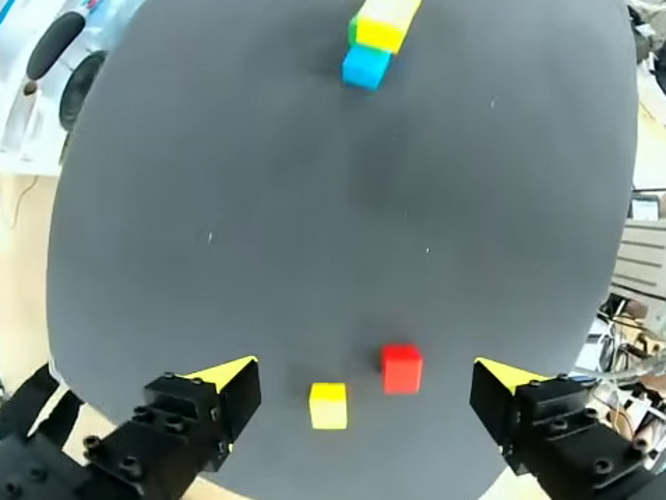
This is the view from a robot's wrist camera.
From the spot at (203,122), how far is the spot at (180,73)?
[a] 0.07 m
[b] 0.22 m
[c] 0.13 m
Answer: [a] 0.07 m
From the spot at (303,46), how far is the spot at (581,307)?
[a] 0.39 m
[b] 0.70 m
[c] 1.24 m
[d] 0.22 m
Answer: [a] 0.39 m
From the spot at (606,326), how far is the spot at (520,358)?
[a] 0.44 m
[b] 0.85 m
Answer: [b] 0.85 m
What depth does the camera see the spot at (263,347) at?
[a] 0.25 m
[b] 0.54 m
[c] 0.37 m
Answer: [a] 0.25 m
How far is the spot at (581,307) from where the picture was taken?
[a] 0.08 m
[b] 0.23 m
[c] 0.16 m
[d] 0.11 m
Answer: [b] 0.23 m
